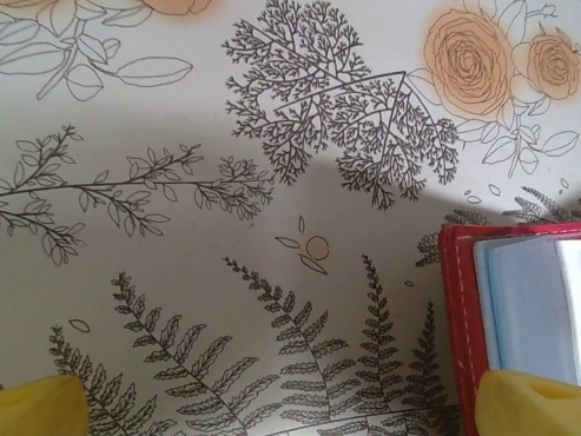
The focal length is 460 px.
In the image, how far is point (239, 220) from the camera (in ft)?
0.43

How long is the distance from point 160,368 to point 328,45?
108 mm

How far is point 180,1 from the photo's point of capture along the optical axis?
13.1 cm

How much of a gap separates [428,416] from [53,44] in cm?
15.3

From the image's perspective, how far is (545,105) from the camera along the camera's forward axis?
0.586ft

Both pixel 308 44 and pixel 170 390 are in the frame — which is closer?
pixel 170 390

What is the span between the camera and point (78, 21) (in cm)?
12.0

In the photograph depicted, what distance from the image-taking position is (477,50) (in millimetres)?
169

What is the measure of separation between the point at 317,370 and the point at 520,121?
11.8 centimetres

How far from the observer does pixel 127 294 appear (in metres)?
0.12

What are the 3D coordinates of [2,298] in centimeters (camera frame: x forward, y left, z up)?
(10.6, 6.9, -1.9)

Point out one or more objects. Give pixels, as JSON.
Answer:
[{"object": "pale bluish card", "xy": [535, 302]}]

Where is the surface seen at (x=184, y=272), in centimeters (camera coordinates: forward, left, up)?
(12.2, 2.9, -1.5)

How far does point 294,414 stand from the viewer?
129 millimetres

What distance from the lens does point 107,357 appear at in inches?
4.46

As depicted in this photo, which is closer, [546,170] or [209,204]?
[209,204]

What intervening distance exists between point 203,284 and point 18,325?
4.6cm
